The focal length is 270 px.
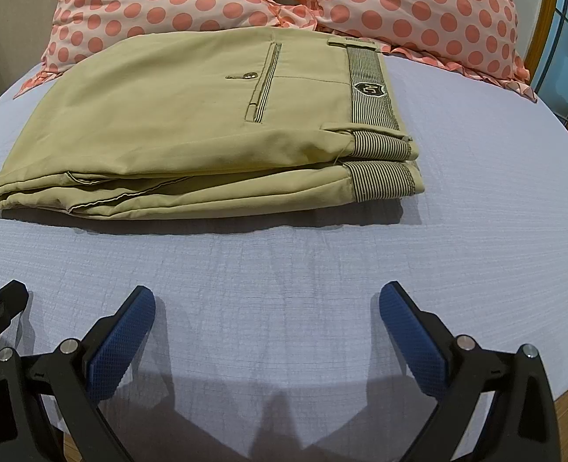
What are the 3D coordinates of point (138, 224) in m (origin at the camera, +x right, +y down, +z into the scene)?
(-0.078, -0.002, 0.131)

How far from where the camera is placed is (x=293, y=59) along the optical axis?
19.8cm

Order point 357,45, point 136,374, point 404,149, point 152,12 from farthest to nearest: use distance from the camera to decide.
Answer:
point 152,12, point 357,45, point 404,149, point 136,374

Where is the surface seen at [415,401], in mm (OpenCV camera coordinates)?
(57, 75, 89)

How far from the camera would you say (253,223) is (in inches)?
5.29

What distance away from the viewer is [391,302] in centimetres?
10.0

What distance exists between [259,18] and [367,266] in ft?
1.168

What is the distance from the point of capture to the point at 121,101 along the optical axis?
0.537ft

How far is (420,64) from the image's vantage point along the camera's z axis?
27.5cm

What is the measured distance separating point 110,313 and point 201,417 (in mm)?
63

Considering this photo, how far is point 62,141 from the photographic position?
0.472 feet

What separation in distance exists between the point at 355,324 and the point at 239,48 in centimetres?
23.7

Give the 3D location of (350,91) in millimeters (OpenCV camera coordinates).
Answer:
(50, -100, 173)

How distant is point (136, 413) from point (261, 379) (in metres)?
0.057

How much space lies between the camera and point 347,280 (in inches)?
4.73

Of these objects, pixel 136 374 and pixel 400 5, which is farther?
pixel 400 5

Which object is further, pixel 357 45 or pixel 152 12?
pixel 152 12

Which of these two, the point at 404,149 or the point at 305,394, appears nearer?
the point at 305,394

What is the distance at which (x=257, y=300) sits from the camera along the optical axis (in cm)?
11.4

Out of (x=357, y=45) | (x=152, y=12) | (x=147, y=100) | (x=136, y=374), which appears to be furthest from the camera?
(x=152, y=12)

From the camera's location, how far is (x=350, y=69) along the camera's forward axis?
0.191 meters

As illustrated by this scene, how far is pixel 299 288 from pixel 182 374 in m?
0.063

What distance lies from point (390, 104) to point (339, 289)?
13.2 centimetres
